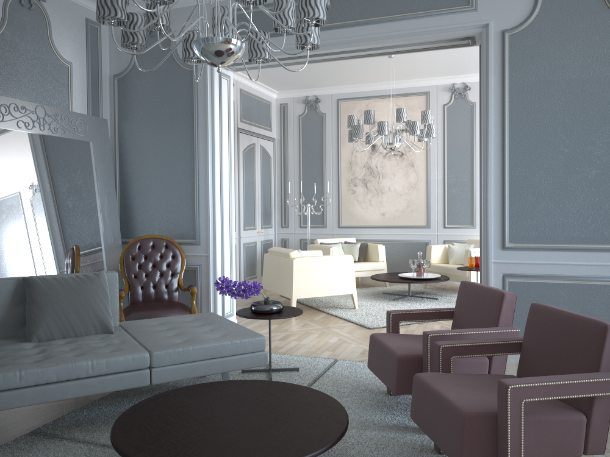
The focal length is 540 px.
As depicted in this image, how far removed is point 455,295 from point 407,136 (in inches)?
93.3

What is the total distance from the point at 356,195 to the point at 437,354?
5.50m

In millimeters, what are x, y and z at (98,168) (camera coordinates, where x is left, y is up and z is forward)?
(1662, 484, 4344)

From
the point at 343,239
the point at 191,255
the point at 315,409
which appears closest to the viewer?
the point at 315,409

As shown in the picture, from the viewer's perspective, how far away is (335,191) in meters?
7.75

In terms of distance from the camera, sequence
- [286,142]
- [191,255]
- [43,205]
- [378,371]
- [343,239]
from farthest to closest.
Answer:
[286,142] > [343,239] > [191,255] > [43,205] > [378,371]

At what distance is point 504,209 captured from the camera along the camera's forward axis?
3.56 meters

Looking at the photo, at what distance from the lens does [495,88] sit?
11.7 ft

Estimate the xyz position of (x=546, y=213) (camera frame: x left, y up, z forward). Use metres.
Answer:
(-1.55, 0.10, 3.48)

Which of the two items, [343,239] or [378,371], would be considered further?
[343,239]

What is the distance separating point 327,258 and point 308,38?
3.08m

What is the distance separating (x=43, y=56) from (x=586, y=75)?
3.72m

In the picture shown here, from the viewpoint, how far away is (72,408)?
2.82m

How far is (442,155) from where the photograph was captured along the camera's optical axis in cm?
722

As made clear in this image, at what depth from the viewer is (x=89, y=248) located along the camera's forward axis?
4.17 meters

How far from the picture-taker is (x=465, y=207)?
7.15m

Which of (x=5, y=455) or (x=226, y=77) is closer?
(x=5, y=455)

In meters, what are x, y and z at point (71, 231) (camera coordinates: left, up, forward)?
(1.73, -0.02, 4.02)

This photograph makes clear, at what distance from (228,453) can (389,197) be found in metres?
6.01

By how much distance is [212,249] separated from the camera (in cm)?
434

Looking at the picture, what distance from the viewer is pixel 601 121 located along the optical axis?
132 inches

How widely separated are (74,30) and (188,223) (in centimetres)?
175

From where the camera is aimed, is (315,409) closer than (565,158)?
Yes
